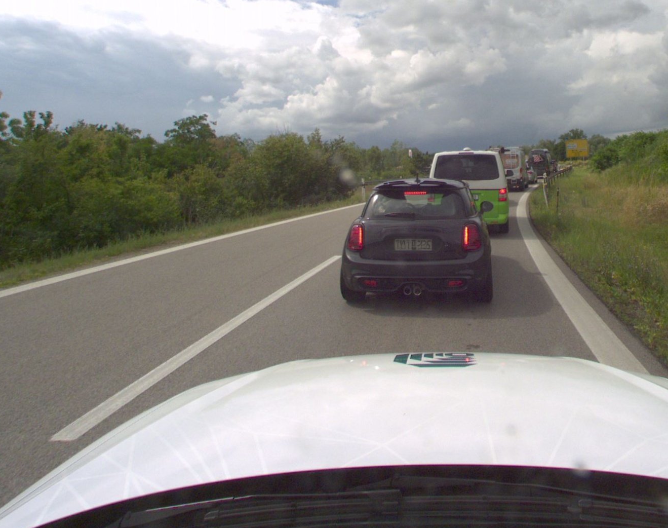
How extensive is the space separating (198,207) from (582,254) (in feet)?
59.3

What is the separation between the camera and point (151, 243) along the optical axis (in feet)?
37.1

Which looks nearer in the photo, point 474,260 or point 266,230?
point 474,260

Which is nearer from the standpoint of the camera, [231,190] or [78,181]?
[78,181]

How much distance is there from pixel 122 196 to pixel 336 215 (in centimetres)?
727

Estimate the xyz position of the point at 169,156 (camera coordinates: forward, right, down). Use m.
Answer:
(65.12, -19.98, -13.53)

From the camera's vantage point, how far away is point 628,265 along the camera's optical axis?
587 centimetres

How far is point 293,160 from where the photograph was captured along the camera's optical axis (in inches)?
1129

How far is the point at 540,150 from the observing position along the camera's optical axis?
43.2 m

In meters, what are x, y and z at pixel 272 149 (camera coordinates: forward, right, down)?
(28.80, -3.36, -6.55)

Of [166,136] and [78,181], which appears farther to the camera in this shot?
[166,136]

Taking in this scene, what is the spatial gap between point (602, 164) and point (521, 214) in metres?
57.7

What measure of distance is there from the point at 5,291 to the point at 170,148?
237ft

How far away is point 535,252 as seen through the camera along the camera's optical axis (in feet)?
27.4

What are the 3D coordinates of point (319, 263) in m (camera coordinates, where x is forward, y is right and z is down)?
(8.40, -0.17, -0.03)

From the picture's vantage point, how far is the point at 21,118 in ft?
72.9

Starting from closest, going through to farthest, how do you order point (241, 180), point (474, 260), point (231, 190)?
1. point (474, 260)
2. point (231, 190)
3. point (241, 180)

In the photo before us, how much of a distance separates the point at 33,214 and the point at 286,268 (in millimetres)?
10458

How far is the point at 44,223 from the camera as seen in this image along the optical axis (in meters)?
15.6

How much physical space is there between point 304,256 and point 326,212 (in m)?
9.50

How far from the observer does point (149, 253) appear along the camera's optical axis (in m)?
10.6

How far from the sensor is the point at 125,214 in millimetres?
18081

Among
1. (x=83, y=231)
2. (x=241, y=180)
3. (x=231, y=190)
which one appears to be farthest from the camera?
(x=241, y=180)
